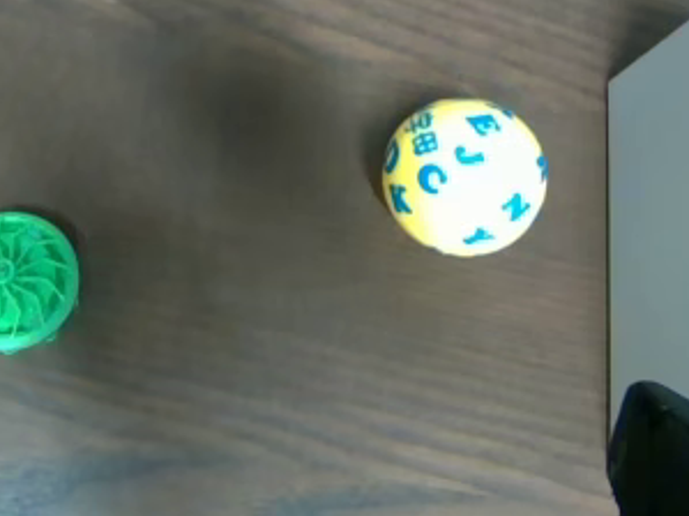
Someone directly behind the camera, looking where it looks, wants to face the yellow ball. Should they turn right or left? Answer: right
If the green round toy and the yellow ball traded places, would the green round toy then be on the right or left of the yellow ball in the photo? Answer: right
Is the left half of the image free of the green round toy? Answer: no
